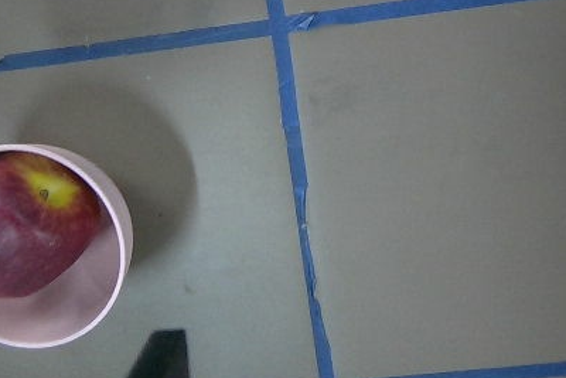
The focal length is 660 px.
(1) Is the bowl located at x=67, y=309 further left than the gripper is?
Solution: Yes.
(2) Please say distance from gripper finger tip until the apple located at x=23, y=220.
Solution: 26.2 centimeters.
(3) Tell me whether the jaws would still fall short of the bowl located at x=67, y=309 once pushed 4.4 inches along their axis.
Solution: Yes.
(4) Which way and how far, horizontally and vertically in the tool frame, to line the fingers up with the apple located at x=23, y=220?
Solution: 18.1 centimeters left, then 2.3 centimeters down.
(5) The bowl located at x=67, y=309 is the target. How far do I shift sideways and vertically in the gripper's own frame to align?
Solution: 17.8 centimeters left, then 9.1 centimeters down.
